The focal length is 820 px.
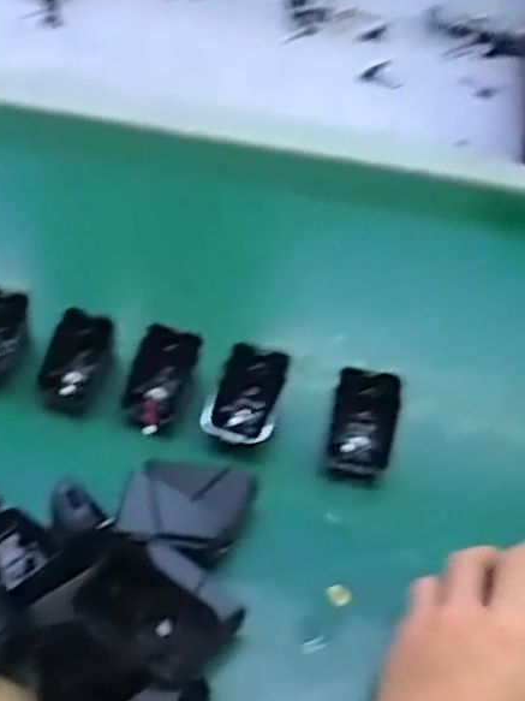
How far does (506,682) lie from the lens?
361 mm

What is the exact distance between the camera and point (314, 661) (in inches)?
17.77

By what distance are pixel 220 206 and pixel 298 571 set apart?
0.449m

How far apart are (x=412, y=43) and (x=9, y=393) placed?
0.620 m

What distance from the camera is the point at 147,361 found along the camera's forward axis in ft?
1.896

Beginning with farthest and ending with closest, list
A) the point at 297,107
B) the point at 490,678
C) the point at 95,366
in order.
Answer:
the point at 297,107
the point at 95,366
the point at 490,678

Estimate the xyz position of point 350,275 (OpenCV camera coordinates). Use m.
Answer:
(0.080, -0.064, 0.815)

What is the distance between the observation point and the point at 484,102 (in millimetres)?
873

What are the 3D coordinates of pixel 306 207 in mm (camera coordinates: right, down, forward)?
(37, -125, 796)

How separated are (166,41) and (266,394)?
0.562 metres

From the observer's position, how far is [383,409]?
542mm

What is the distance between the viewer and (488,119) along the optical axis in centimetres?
84.4

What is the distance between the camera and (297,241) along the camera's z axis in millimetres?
805

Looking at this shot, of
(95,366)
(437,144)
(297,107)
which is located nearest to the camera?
(95,366)

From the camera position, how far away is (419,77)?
912 mm

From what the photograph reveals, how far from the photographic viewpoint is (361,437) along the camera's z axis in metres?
0.544

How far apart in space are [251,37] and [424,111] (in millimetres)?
220

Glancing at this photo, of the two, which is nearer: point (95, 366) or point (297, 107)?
point (95, 366)

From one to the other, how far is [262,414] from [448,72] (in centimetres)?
52.6

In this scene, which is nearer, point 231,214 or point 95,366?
point 95,366

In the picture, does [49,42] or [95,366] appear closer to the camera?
[95,366]

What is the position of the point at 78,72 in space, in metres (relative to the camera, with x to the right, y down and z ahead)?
(-0.213, -0.308, 0.971)

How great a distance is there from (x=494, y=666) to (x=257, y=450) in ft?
0.715
